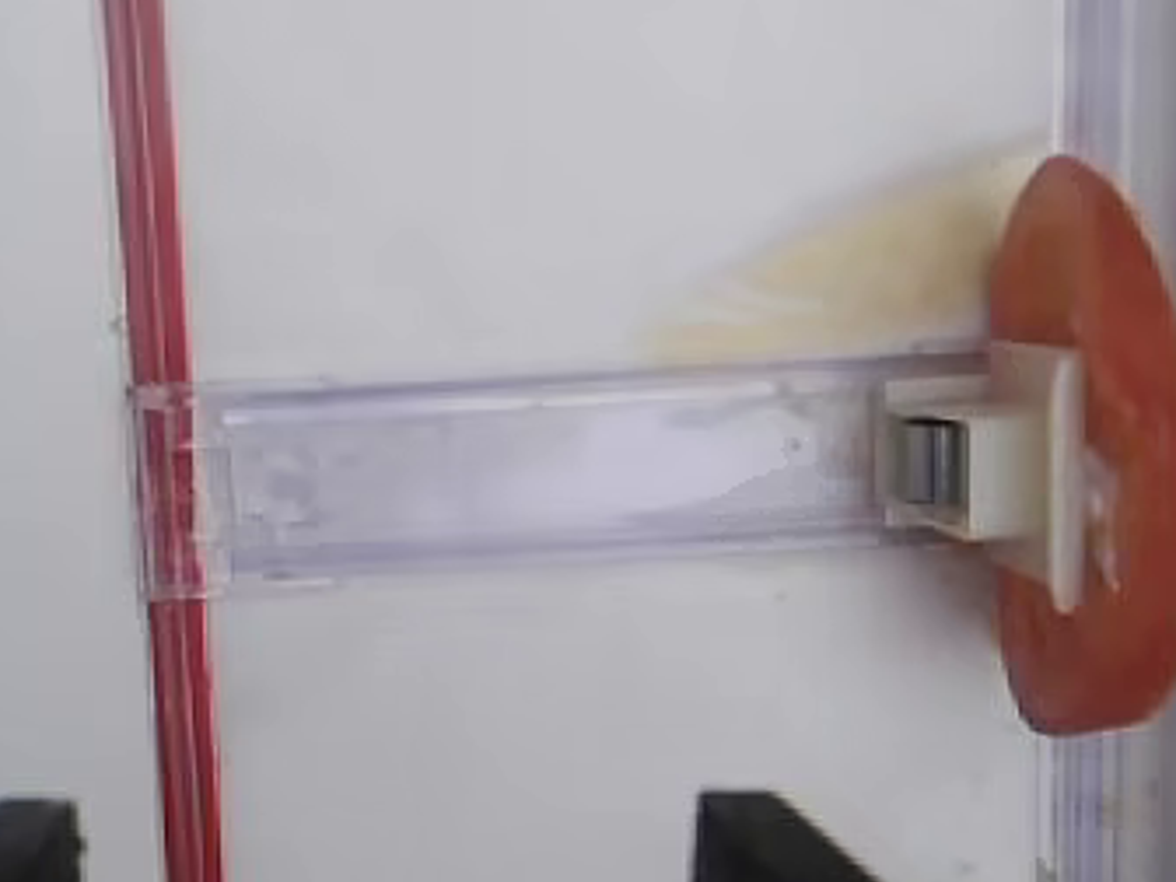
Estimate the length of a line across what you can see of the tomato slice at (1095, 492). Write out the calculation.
Physical span ≈ 8.7 cm
Edges: (1086, 165), (1103, 724)
Span in the image = √((1103 - 1086)² + (724 - 165)²) = 559 px
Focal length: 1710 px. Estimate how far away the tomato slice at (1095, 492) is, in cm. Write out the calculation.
Depth = focal length · physical span / span in the image = 1710 · 8.7 / 559 = 26.6 cm
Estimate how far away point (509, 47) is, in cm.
29.7
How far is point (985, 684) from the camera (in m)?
0.320
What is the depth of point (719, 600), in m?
0.317
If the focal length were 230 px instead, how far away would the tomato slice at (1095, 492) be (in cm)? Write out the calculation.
Depth = focal length · physical span / span in the image = 230 · 8.7 / 559 = 3.6 cm
